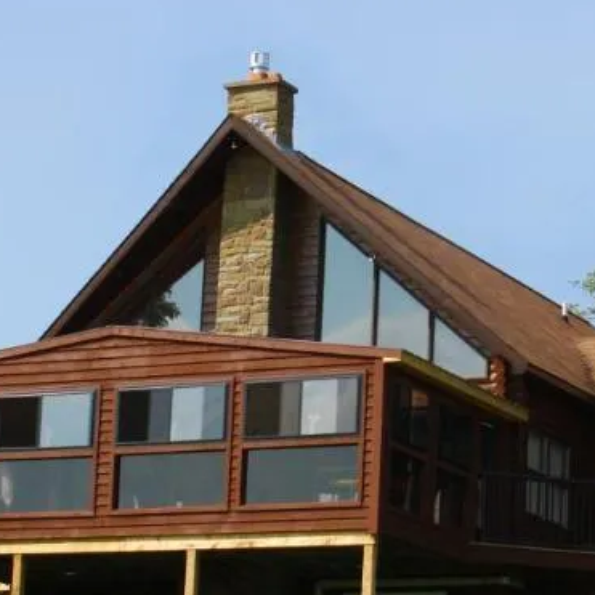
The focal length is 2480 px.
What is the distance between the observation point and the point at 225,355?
31.5 m

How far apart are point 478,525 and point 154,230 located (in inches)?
260

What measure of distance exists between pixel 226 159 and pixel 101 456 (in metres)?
5.62

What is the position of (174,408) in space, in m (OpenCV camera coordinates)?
(-1.58, 1.42, 31.74)

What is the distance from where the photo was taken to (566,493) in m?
34.7

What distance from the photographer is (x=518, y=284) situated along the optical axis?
40.9 metres

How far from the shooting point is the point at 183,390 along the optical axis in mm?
31689

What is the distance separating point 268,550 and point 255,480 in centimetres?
91

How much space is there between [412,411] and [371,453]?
161 centimetres

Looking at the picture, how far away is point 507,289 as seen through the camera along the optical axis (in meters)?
39.0

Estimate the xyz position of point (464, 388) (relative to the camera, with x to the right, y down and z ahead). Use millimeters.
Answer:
(2140, 1173, 31782)

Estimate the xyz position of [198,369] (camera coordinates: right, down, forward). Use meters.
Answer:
(-1.27, 0.92, 31.59)

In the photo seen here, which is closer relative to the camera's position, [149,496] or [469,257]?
[149,496]

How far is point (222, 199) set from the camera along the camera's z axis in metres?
35.9

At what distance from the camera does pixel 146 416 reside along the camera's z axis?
31.9 metres

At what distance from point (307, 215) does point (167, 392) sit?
4554 mm

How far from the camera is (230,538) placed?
3098cm

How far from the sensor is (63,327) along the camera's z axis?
3636cm

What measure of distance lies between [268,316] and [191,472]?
3812mm
